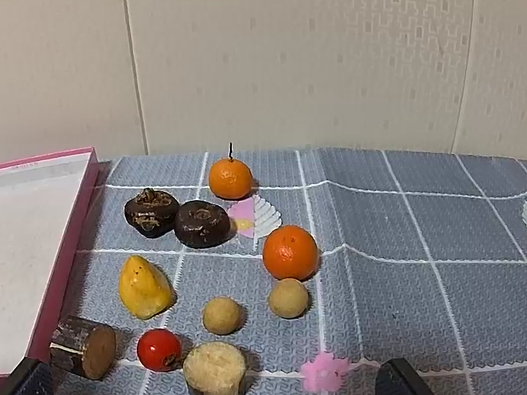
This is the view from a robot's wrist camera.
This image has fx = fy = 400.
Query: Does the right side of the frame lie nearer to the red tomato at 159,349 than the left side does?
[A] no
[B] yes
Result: [A] no
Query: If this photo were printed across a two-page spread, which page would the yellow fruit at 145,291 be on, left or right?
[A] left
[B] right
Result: [A] left
